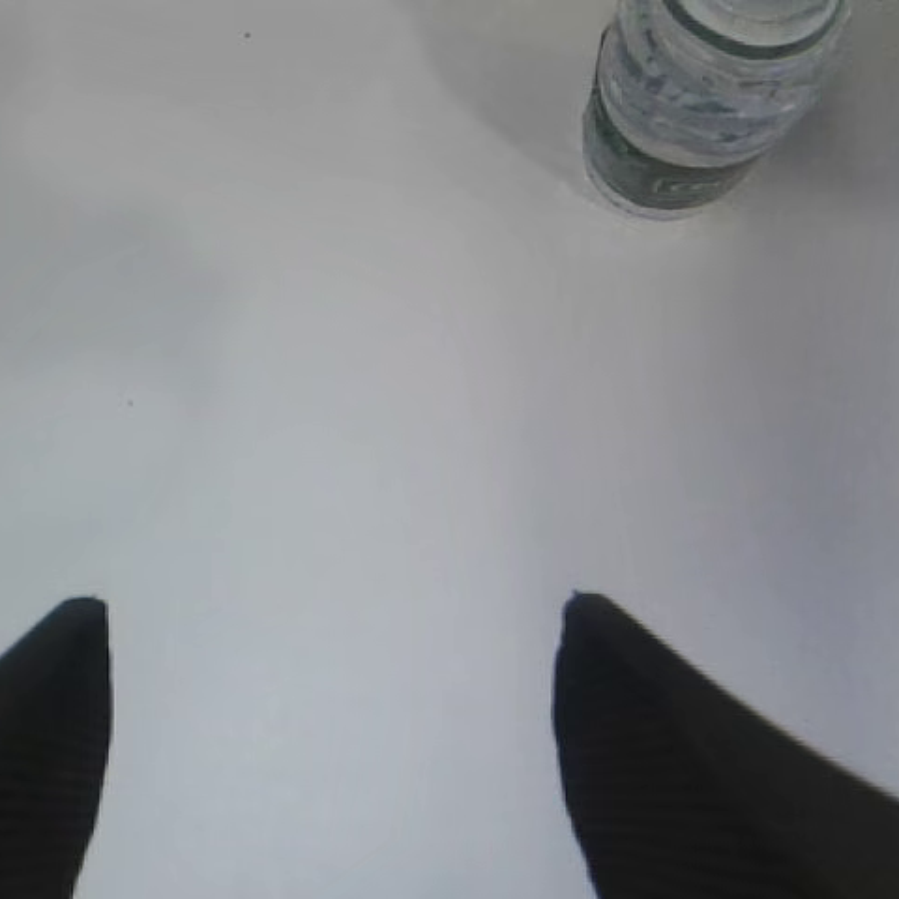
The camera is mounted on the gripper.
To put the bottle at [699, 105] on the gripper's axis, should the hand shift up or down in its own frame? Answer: Up.
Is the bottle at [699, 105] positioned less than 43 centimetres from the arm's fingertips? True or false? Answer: True.
